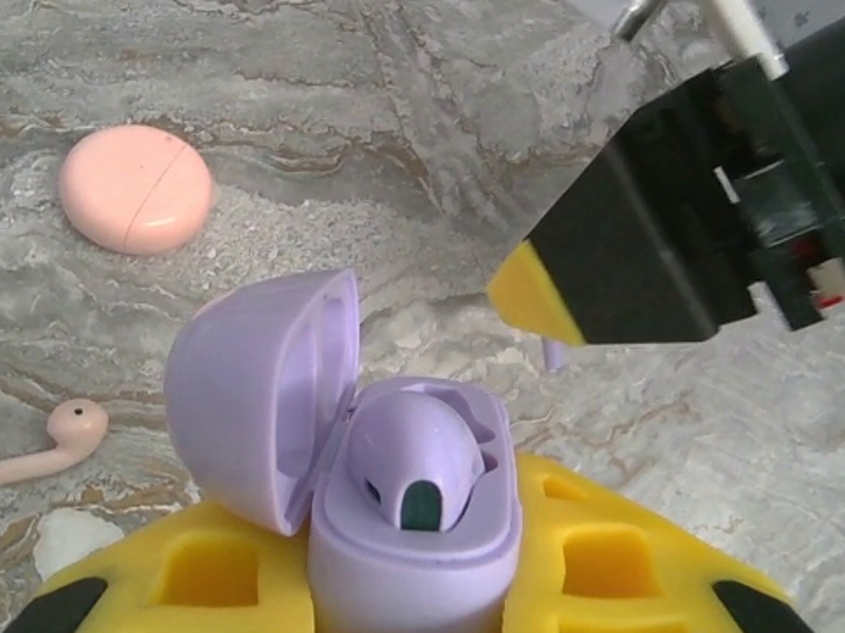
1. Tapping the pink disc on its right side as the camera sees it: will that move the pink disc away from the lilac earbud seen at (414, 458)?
yes
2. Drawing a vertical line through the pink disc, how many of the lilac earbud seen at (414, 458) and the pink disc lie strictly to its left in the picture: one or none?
none
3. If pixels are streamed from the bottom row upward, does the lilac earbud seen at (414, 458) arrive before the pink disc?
yes
